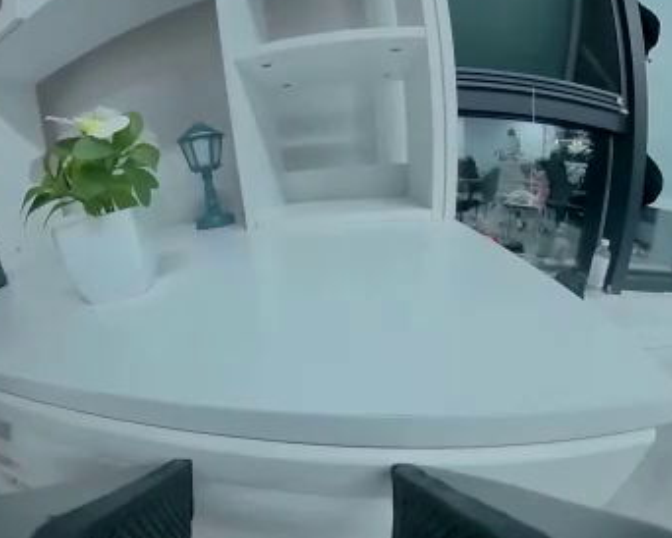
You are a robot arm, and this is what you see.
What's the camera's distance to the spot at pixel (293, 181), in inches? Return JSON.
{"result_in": 24.4}
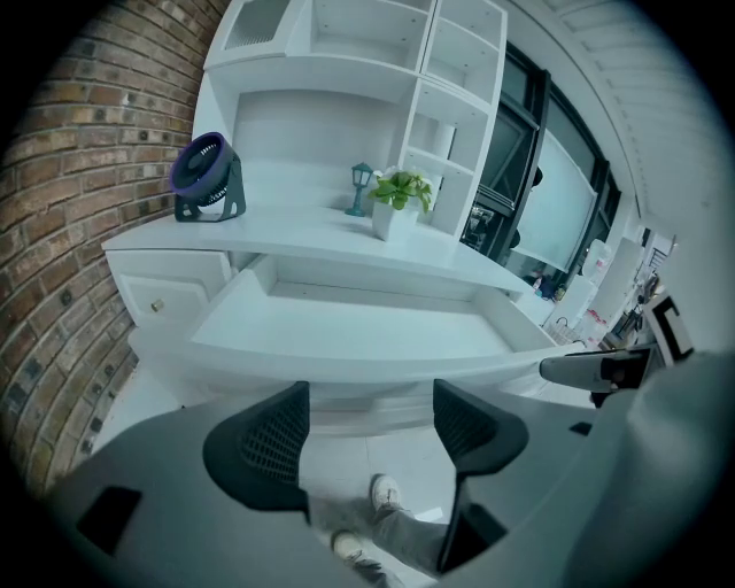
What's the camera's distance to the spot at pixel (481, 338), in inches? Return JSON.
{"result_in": 13.3}
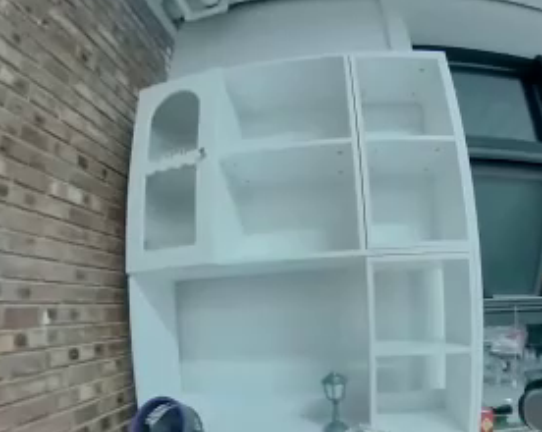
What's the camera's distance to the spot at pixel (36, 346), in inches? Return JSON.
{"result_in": 24.2}
